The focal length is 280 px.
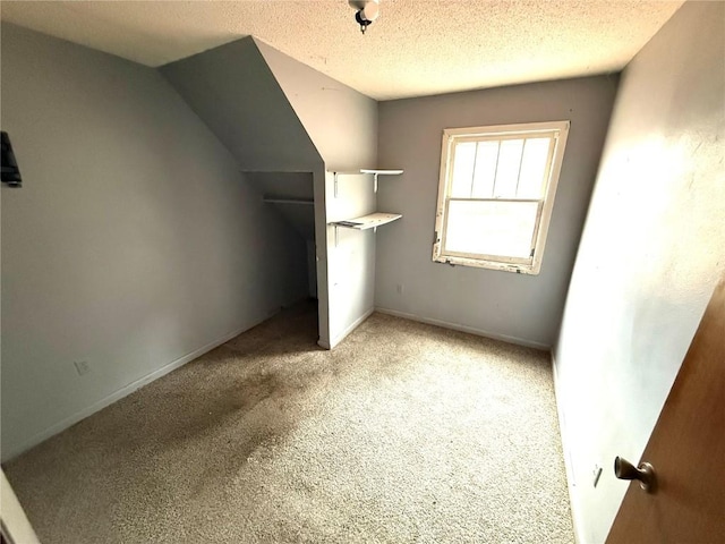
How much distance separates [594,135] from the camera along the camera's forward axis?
215 centimetres

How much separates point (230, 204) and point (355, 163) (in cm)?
121

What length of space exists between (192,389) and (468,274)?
2.65 metres

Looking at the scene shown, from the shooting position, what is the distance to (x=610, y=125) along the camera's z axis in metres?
2.03

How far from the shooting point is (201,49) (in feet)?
5.54

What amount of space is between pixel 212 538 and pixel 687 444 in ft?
5.63

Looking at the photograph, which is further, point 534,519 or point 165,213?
point 165,213

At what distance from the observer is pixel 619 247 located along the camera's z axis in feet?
4.66

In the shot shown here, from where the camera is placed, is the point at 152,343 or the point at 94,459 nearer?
the point at 94,459

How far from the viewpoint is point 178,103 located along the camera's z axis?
2.10 meters

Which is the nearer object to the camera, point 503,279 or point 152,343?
point 152,343

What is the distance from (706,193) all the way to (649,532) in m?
0.90

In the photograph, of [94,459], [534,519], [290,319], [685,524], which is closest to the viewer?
[685,524]

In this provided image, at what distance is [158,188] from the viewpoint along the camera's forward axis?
2078mm

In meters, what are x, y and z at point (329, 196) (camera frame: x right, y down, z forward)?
(-0.27, -0.61, 2.30)

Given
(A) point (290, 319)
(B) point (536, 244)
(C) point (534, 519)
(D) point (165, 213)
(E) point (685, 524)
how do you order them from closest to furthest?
(E) point (685, 524) < (C) point (534, 519) < (D) point (165, 213) < (B) point (536, 244) < (A) point (290, 319)

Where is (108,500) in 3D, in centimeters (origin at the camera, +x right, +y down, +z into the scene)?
(-127, 114, 141)

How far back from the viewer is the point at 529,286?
8.71 feet

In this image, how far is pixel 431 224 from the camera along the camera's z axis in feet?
9.55

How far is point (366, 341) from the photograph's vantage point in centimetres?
284

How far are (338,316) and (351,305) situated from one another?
0.27 m

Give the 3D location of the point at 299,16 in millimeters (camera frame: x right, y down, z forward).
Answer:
(-296, -1201, 1329)

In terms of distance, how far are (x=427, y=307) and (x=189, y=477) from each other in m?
2.45
